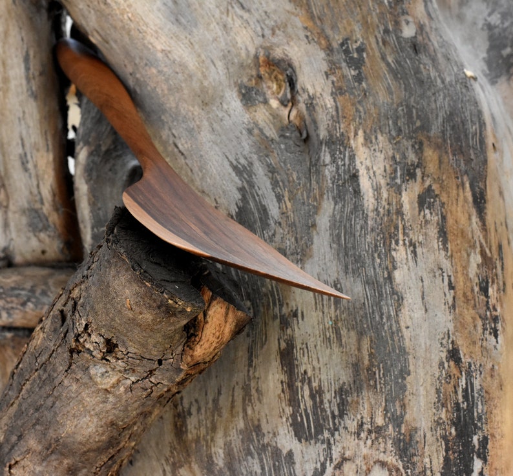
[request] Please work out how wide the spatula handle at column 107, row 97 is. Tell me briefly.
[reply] Maybe 2.7 centimeters.
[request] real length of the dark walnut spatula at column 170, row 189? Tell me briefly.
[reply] I'd guess 25.5 centimeters.
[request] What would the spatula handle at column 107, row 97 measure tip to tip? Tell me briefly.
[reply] Somewhere around 12.3 centimeters.
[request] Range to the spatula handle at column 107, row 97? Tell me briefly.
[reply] Approximately 68.9 centimeters.
